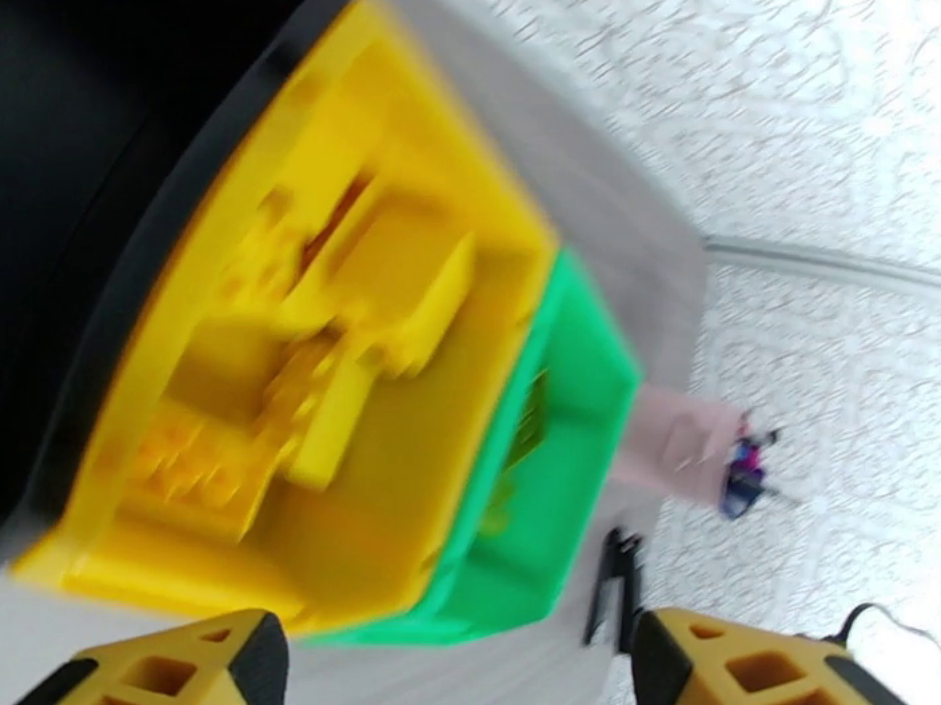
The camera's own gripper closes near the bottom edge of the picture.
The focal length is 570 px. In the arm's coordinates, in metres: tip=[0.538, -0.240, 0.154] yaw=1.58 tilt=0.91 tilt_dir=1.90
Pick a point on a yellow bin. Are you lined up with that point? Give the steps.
Yellow bin: at (224, 586)
Spot straight below the gripper: (172, 481)
Error right in the picture: about 0.006 m
Error up in the picture: about -0.035 m
Picture right, in the arm's axes = (cos(yaw), sin(yaw)) = (cos(1.58), sin(1.58)) = (-0.009, 1.000)
Picture up, in the arm's axes = (-sin(yaw), cos(yaw)) = (-1.000, -0.009)
Move = error right * picture right + error up * picture up = 0.006 * (-0.009, 1.000) + (-0.035) * (-1.000, -0.009) = (0.035, 0.006) m
Target = tip + move = (0.538, -0.240) + (0.035, 0.006) = (0.573, -0.234) m
Length of the move = sqrt(0.035^2 + 0.006^2) = 0.036 m
Lined up (within 0.02 m)? 0.036 >= 0.02, so no
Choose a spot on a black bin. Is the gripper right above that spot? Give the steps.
Black bin: at (26, 186)
Spot straight below the gripper: (172, 481)
Error right in the picture: about -0.037 m
Error up in the picture: about 0.095 m
Picture right, in the arm's axes = (cos(yaw), sin(yaw)) = (cos(1.58), sin(1.58)) = (-0.009, 1.000)
Picture up, in the arm's axes = (-sin(yaw), cos(yaw)) = (-1.000, -0.009)
Move = error right * picture right + error up * picture up = -0.037 * (-0.009, 1.000) + 0.095 * (-1.000, -0.009) = (-0.095, -0.038) m
Target = tip + move = (0.538, -0.240) + (-0.095, -0.038) = (0.443, -0.278) m
Length of the move = sqrt((-0.095)^2 + (-0.038)^2) = 0.102 m
Lined up (within 0.02 m)? 0.102 >= 0.02, so no
